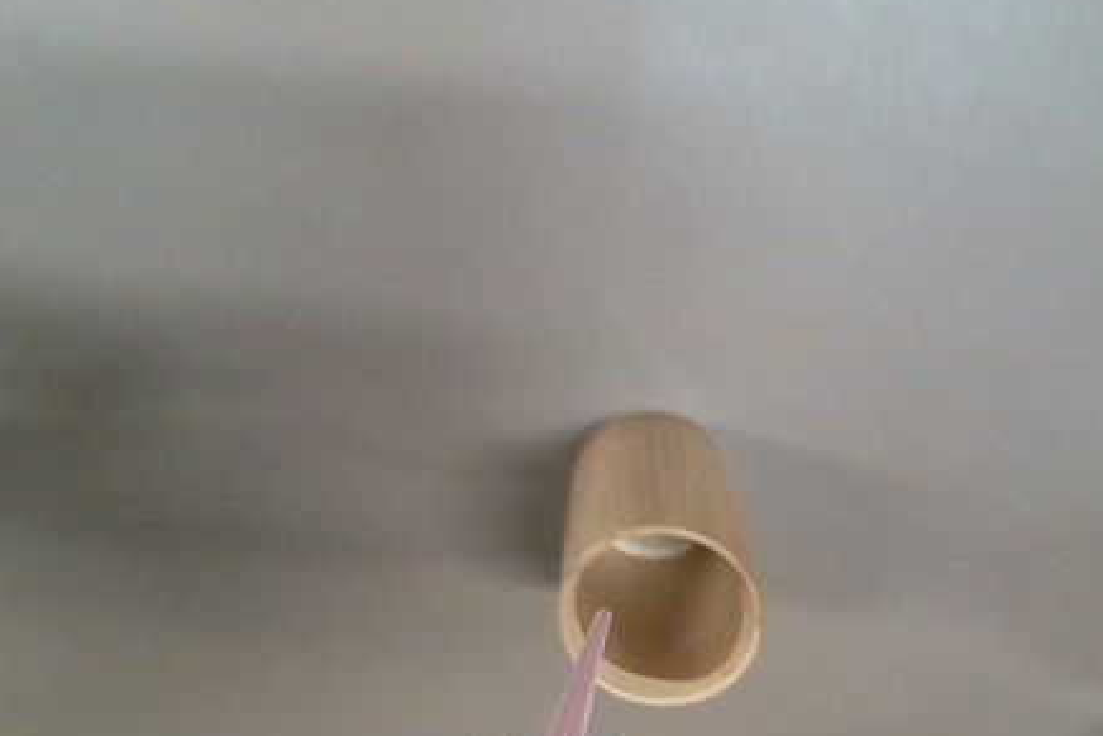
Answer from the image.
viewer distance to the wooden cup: 49.0 centimeters
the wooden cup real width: 7.4 centimeters
